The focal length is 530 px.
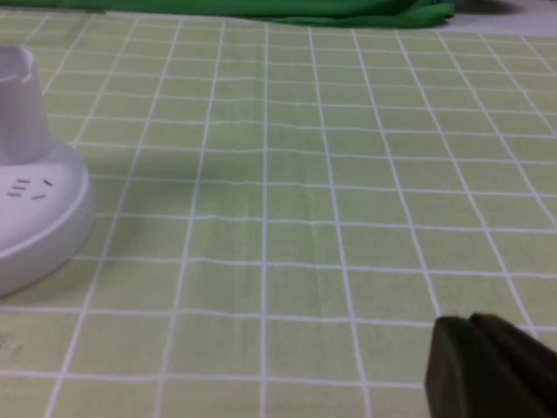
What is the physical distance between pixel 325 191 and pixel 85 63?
11.27 inches

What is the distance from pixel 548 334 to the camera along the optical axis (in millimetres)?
292

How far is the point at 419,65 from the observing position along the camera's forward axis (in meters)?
0.548

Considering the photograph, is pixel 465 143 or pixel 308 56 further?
pixel 308 56

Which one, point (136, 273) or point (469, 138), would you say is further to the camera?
point (469, 138)

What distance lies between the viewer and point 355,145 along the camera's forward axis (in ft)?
1.400

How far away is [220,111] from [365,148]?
13.0 cm

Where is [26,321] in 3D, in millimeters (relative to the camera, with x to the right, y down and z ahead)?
(-133, 60, 278)

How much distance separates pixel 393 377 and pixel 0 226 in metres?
0.223

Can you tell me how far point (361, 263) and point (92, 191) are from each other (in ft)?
0.577

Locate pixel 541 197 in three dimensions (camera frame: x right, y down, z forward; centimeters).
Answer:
(19.2, -0.8, 38.8)

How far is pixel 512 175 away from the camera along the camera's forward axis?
407mm

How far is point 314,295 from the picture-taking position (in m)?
0.303

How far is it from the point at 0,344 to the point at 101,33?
397 millimetres

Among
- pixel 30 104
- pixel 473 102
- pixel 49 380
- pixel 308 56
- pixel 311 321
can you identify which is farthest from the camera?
pixel 308 56

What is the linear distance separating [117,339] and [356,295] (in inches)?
5.29

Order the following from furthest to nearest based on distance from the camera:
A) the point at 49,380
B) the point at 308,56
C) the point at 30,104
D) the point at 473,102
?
the point at 308,56 → the point at 473,102 → the point at 30,104 → the point at 49,380

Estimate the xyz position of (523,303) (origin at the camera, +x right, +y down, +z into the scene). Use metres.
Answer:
(0.142, 0.055, 0.308)

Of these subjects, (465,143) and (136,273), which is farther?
(465,143)

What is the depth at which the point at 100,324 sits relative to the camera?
279 mm

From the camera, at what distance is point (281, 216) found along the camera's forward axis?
1.165 feet

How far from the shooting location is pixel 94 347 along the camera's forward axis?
26.8cm

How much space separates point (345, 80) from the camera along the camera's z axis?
1.679 feet
